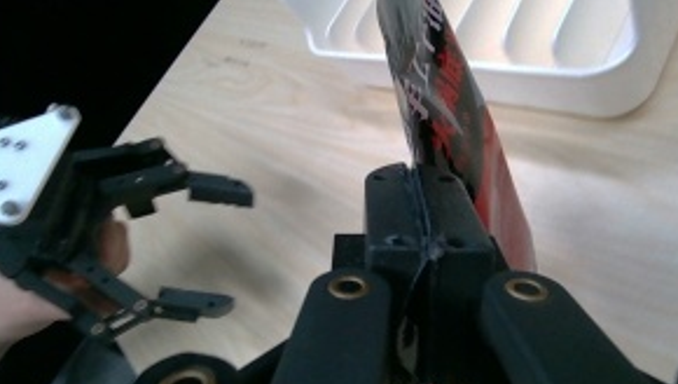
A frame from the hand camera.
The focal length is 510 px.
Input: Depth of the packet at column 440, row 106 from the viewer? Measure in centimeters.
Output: 11.3 cm
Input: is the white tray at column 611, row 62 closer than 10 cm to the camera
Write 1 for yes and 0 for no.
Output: 0
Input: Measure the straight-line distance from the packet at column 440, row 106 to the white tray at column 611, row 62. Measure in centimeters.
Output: 13.8 cm
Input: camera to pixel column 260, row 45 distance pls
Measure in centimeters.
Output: 51.4 cm
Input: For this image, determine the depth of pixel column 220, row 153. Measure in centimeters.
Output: 46.2 cm
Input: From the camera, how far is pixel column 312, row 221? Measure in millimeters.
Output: 351 mm
